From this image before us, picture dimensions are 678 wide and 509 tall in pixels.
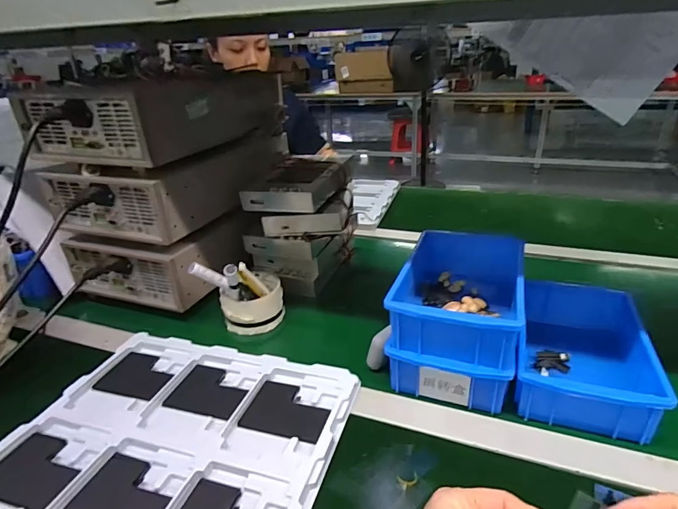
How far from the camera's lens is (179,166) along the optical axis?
59.0 cm

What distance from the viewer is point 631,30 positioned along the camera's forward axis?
1.904 ft

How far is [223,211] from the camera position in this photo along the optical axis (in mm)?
657

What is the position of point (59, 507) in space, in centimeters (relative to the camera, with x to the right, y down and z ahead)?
(-23.8, 21.6, 36.8)

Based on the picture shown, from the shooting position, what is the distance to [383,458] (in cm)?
39.4

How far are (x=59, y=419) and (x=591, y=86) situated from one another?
32.12 inches

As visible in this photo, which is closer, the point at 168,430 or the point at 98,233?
the point at 168,430

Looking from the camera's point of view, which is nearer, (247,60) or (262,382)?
(262,382)

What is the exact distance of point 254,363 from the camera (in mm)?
510

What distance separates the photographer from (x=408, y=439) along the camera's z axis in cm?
41.2

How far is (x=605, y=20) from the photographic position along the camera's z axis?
0.585 meters

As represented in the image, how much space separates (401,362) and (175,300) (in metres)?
0.339

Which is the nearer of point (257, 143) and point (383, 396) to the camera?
point (383, 396)

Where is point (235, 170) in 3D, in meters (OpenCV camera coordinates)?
(-0.165, -0.135, 0.679)

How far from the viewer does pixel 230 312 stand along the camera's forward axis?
0.578 meters

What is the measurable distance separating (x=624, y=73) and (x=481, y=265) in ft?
1.217

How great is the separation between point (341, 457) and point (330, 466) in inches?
0.57

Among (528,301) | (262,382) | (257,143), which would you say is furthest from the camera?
(257,143)

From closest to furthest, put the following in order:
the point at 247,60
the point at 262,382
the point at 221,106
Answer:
the point at 262,382 → the point at 221,106 → the point at 247,60

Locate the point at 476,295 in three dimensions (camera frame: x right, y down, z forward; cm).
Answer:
(17.4, 5.2, 51.8)

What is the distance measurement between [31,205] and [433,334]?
25.61 inches

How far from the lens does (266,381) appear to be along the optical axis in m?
0.485

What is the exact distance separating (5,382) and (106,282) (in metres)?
0.181
